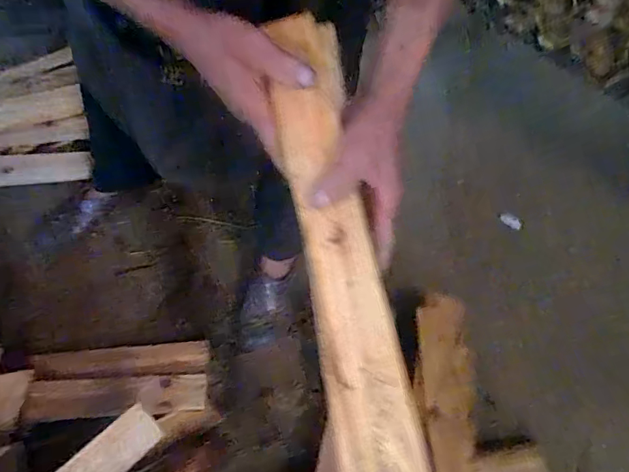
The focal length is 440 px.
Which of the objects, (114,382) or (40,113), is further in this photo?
(40,113)

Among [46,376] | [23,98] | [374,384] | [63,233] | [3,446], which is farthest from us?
[23,98]

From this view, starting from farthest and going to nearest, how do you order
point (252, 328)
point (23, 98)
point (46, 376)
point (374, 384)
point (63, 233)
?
point (23, 98), point (63, 233), point (252, 328), point (46, 376), point (374, 384)

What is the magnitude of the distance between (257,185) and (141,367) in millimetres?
354

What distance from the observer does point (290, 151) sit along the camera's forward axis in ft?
1.215

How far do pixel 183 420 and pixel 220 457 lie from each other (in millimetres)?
75

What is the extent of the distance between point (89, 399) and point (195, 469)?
6.93 inches

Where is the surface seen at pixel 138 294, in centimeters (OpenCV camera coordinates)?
(-31.3, 10.2, 79.1)

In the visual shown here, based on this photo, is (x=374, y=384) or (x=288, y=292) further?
(x=288, y=292)

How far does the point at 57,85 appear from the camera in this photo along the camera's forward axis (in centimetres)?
94.5

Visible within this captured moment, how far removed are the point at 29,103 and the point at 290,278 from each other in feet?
2.196

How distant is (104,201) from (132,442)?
50.3cm

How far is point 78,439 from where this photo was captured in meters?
0.584

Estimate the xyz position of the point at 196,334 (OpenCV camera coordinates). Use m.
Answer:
(-0.198, 0.164, 0.747)

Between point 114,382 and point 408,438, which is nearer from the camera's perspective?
point 408,438

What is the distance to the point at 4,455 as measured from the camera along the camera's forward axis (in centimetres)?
52.5

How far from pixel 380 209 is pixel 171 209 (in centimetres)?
58.4

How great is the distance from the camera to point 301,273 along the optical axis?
77.4cm

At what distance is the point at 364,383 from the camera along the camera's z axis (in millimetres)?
374

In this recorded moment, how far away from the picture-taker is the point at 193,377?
68.9 cm

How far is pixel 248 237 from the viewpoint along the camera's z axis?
2.620 ft

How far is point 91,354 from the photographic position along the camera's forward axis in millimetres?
674

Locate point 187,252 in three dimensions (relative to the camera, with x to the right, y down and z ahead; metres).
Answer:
(-0.234, 0.030, 0.821)
